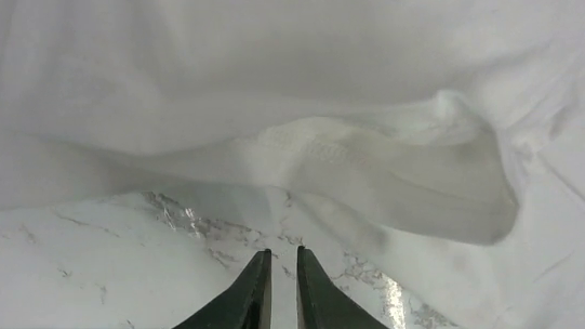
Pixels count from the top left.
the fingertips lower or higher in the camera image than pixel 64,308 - higher
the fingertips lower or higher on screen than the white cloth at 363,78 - lower
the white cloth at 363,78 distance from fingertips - 68 mm
